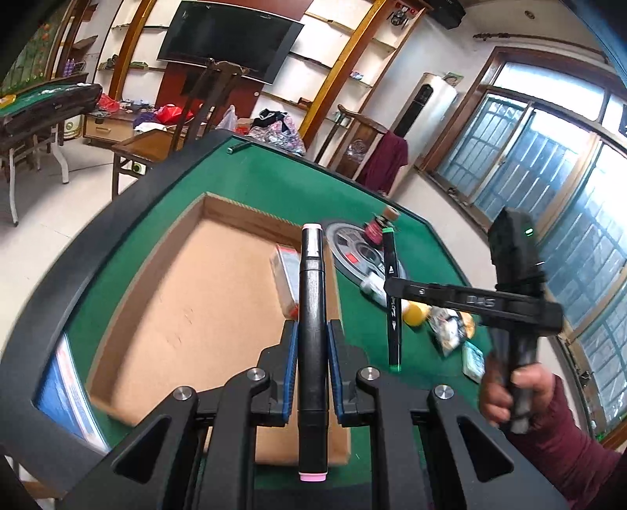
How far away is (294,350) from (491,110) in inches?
101.37

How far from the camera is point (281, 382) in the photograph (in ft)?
0.250

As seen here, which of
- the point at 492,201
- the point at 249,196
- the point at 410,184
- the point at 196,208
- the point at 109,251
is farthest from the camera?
the point at 410,184

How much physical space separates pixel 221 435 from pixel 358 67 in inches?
95.68

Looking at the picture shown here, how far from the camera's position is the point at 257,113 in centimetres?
192.7

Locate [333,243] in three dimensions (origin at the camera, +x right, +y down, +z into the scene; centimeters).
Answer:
(3.9, -3.8, 44.5)

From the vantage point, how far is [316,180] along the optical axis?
0.665 metres

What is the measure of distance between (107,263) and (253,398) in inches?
10.05

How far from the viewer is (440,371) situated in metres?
0.319

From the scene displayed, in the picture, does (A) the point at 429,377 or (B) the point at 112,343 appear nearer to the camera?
(B) the point at 112,343

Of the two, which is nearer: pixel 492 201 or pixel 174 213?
pixel 174 213

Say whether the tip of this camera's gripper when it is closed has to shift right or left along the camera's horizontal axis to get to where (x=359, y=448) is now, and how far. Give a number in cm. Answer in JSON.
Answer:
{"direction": "right", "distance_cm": 4.8}

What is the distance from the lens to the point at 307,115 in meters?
1.944

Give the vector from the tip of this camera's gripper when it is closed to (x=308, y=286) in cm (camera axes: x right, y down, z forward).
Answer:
(-0.2, -2.3, -0.2)

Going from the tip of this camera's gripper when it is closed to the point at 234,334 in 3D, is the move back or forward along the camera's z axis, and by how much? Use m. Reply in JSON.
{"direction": "forward", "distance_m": 0.094}

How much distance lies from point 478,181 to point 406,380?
198.1cm

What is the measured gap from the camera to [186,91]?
1631 millimetres

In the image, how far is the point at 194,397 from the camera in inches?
2.45

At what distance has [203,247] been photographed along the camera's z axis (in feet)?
0.941

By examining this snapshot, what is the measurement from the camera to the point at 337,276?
37.8 centimetres

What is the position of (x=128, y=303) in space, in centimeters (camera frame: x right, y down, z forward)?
(-15.6, 3.3, 15.9)

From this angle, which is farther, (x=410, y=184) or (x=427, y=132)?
(x=410, y=184)

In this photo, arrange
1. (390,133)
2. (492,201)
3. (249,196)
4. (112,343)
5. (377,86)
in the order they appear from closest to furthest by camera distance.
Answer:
(112,343) → (249,196) → (390,133) → (492,201) → (377,86)

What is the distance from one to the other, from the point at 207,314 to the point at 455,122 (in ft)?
7.909

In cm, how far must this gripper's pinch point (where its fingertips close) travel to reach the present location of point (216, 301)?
15.1

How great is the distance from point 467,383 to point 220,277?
0.432 meters

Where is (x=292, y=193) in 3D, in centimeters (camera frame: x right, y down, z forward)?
(-4.5, -15.8, 52.7)
